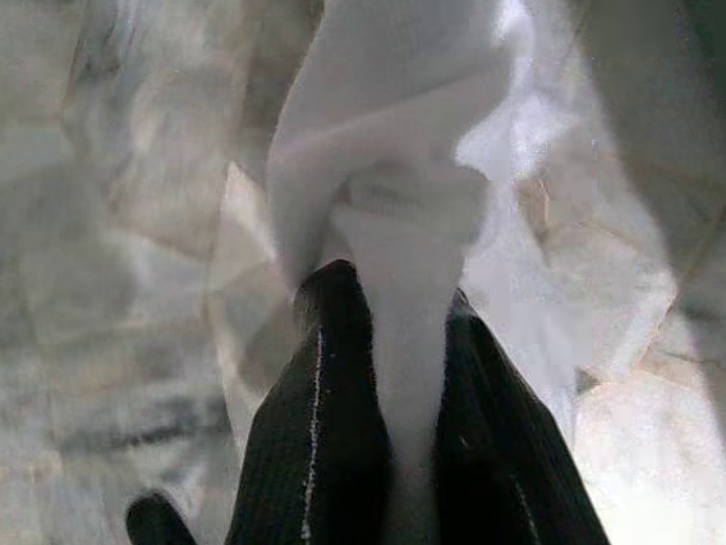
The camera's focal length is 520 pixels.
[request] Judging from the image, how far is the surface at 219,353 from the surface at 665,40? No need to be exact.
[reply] 73 centimetres
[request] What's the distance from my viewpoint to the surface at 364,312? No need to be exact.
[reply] 7 centimetres
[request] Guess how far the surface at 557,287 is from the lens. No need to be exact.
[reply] 65 centimetres
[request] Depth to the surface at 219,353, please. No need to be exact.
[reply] 71 centimetres
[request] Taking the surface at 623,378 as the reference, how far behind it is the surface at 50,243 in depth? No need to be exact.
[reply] 17 centimetres
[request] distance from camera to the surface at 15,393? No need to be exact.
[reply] 75 centimetres
